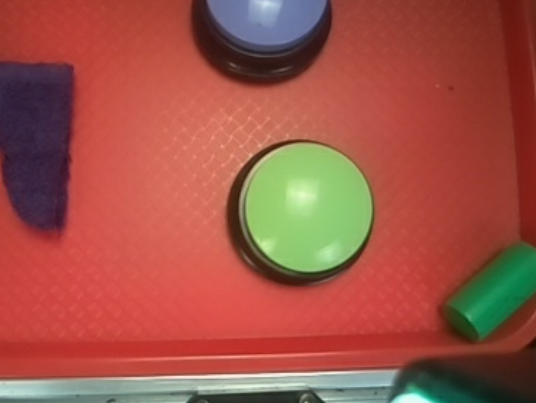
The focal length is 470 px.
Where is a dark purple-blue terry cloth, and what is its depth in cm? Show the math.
Location: (25, 132)
Endpoints: (8, 198), (16, 62)
Size in the image = sqrt((16 - 8)**2 + (198 - 62)**2) = 136 px
Physical size ~ 8.5 cm
Depth = focal length * physical size / size in the image = 470 * 8.5 / 136 = 29.4 cm
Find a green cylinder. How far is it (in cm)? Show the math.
Location: (495, 290)
Endpoints: (480, 270), (517, 311)
Size in the image = sqrt((517 - 480)**2 + (311 - 270)**2) = 55 px
Physical size ~ 3.2 cm
Depth = focal length * physical size / size in the image = 470 * 3.2 / 55 = 27.3 cm
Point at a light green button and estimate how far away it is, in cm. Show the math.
Location: (307, 211)
Endpoints: (307, 142), (307, 273)
Size in the image = 273 - 142 = 131 px
Physical size ~ 7.3 cm
Depth = focal length * physical size / size in the image = 470 * 7.3 / 131 = 26.2 cm
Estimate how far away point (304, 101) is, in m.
0.298
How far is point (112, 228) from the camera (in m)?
0.291
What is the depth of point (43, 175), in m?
0.285
